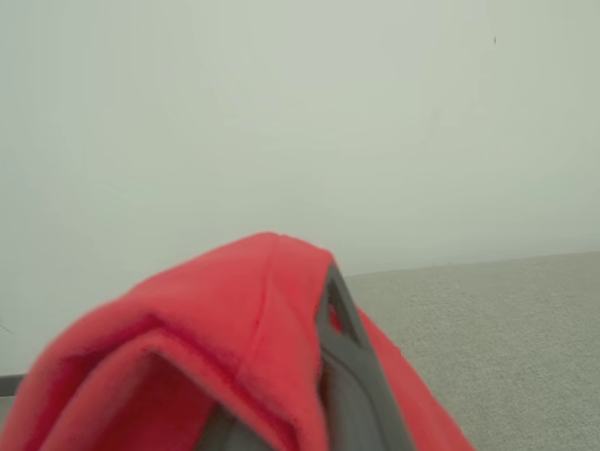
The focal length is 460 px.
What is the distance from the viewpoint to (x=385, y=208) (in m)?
0.806

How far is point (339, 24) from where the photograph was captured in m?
0.703

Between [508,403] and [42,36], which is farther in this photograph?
[42,36]

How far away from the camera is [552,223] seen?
33.03 inches

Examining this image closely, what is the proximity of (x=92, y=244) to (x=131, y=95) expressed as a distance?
0.840 feet

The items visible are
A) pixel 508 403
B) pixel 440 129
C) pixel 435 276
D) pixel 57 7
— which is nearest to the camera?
pixel 508 403

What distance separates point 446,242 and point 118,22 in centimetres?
61.8

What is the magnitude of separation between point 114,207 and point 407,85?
1.635ft

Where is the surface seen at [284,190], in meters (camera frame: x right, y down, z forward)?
(-0.024, -0.056, 0.782)

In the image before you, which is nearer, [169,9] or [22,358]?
[169,9]

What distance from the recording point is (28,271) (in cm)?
79.5

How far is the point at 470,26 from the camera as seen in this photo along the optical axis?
71.5 centimetres

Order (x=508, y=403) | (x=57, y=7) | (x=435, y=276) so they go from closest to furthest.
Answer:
(x=508, y=403) → (x=435, y=276) → (x=57, y=7)

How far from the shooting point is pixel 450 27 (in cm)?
71.3

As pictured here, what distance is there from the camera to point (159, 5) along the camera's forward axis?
681 mm

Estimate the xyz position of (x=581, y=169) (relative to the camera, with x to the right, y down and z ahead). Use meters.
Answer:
(0.470, -0.091, 0.806)

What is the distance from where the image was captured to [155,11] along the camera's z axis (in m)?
0.683

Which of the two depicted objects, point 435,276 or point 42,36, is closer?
point 435,276

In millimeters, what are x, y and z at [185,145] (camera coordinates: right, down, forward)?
(-177, -122, 748)

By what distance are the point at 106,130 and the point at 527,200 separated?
699 mm

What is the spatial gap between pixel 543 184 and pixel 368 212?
0.296 metres

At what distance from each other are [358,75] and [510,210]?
35.0cm

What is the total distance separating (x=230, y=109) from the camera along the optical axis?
734 mm
